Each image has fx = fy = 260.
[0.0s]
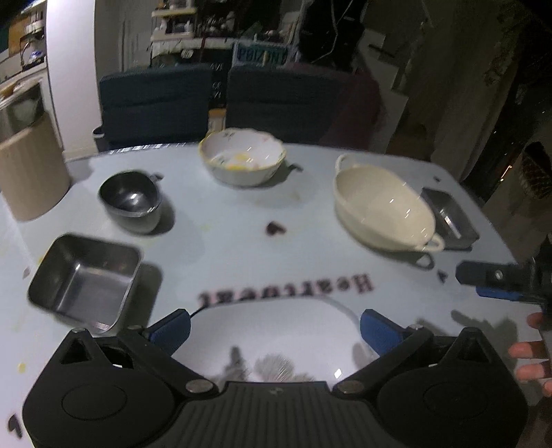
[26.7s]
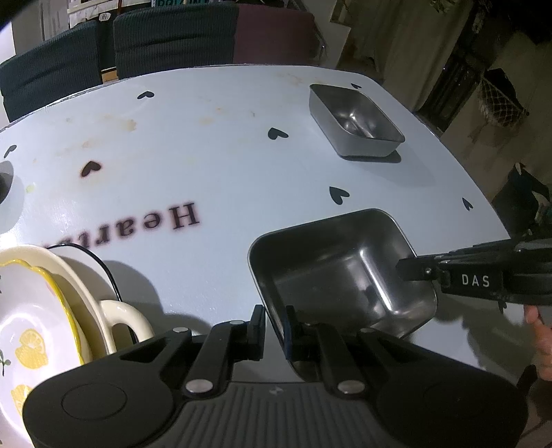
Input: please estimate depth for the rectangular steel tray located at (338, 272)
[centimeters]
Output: Approximately 21.3 centimeters
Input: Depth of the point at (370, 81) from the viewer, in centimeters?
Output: Approximately 49.3 centimeters
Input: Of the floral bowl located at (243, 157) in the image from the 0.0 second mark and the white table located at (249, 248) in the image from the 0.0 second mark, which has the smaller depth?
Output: The white table
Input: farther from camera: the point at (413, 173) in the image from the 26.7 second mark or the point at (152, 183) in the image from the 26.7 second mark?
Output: The point at (413, 173) in the image from the 26.7 second mark
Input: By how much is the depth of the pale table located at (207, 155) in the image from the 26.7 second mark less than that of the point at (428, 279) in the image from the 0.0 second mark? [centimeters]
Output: 8.2 centimeters
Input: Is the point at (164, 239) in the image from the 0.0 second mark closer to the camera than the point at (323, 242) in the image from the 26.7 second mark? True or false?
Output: False
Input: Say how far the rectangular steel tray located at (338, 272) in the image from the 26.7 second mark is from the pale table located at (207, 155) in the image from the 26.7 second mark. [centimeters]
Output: Approximately 17.9 centimeters
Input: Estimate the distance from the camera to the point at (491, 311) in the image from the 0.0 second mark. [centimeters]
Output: Approximately 31.8 centimeters
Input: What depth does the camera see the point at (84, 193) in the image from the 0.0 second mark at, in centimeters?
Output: Approximately 33.7 centimeters
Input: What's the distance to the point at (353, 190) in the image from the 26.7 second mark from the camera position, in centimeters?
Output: Approximately 27.2 centimeters
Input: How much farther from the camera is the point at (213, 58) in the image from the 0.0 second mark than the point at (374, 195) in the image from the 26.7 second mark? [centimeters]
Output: 110.2 centimeters
